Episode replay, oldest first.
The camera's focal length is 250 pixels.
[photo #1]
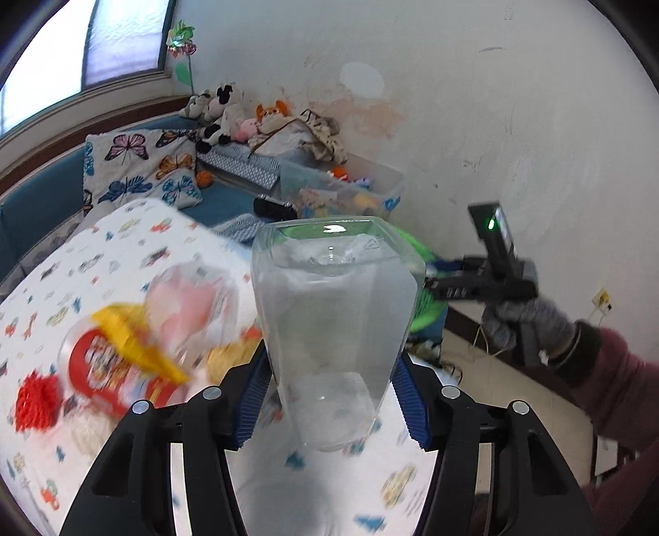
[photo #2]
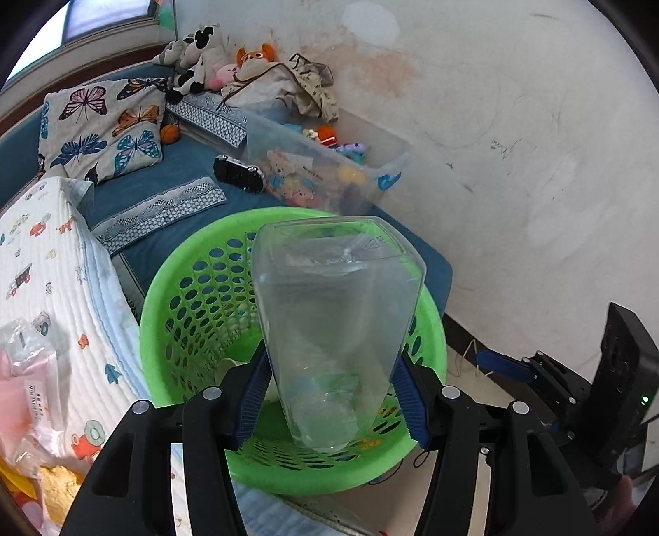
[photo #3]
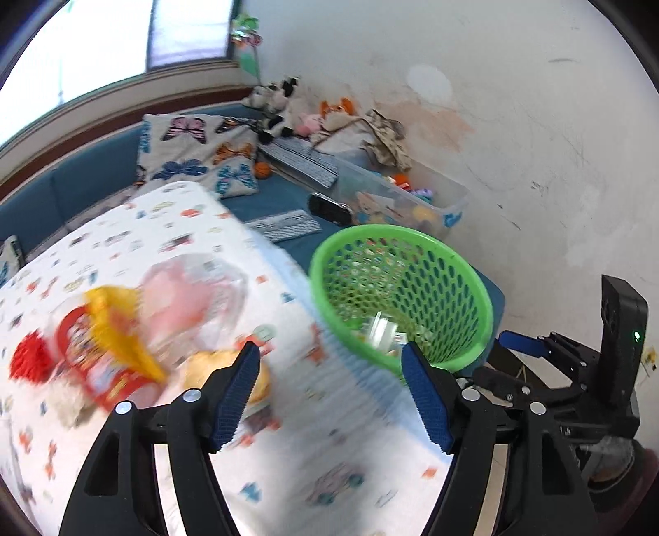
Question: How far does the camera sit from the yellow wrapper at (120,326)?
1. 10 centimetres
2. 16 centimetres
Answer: 2.

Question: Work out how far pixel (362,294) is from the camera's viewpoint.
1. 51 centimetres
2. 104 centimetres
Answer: 1.

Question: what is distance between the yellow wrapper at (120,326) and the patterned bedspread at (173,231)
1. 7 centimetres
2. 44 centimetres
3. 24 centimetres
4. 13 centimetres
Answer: 3.

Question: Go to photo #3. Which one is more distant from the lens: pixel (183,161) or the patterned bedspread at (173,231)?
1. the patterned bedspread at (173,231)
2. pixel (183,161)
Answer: 2.

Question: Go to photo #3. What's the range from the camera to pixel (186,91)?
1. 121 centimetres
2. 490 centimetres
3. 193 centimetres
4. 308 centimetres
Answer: 1.

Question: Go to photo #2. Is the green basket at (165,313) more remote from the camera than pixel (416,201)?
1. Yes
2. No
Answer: 2.

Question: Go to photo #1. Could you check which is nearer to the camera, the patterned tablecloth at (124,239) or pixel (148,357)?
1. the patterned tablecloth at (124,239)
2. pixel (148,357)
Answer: 2.

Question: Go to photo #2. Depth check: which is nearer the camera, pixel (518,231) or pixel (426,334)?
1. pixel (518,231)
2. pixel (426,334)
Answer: 2.

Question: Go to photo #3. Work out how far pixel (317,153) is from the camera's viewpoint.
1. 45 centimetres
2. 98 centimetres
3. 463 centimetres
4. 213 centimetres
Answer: 2.

